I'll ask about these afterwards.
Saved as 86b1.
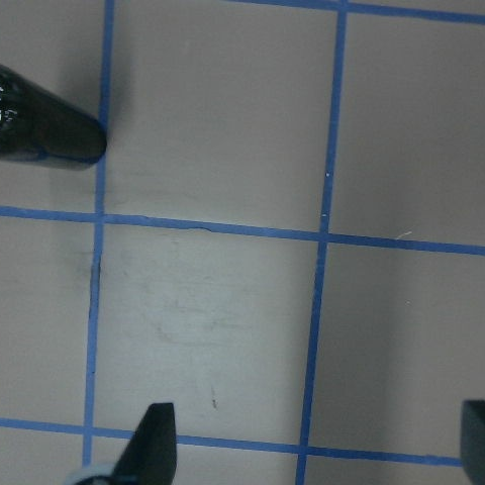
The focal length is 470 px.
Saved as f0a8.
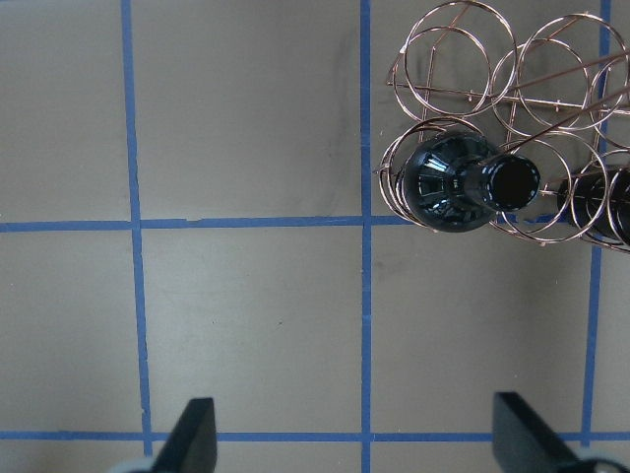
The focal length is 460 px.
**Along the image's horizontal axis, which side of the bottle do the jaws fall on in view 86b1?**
Right

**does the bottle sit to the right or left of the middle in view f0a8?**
Right

